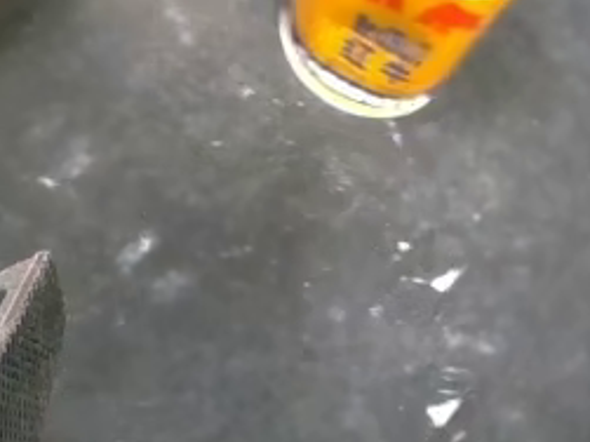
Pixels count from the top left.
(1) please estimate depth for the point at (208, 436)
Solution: 228 millimeters
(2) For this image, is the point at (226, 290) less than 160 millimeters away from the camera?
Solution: nope
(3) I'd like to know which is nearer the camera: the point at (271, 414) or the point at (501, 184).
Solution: the point at (271, 414)
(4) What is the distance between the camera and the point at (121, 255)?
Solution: 243 millimeters
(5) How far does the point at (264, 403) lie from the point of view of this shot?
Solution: 236 millimeters
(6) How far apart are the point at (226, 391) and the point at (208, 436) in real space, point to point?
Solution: 15 millimeters
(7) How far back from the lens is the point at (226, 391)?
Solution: 235 millimeters
